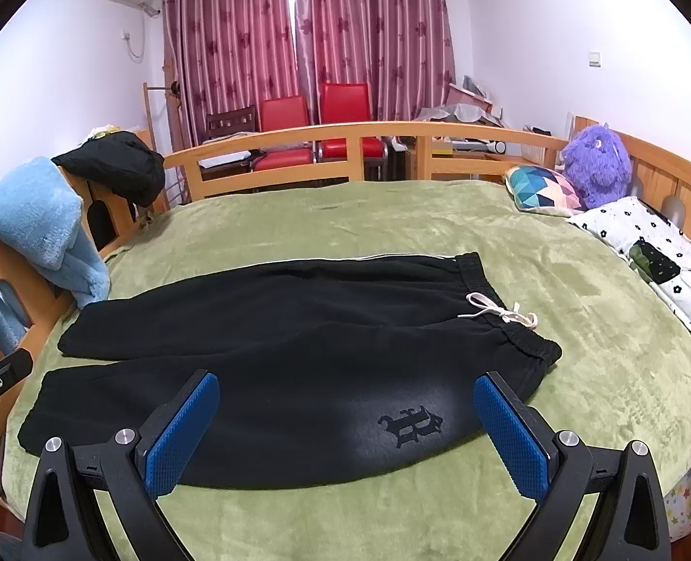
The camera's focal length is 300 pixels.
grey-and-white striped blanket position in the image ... no grey-and-white striped blanket in this image
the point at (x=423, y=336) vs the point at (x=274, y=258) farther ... the point at (x=274, y=258)
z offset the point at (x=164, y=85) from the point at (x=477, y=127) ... 32.3 inches
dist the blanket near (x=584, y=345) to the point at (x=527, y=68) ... 74.5 inches
